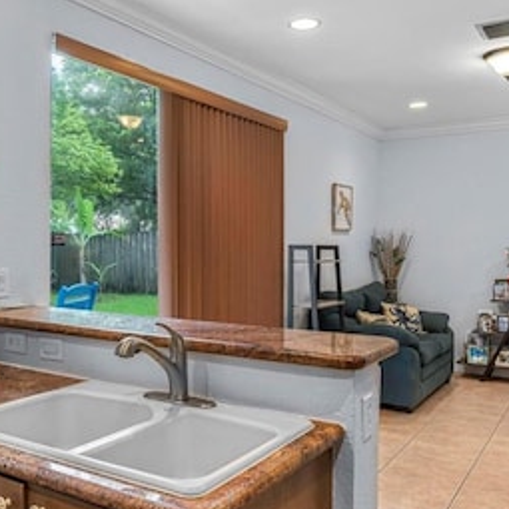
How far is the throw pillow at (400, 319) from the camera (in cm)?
551.6
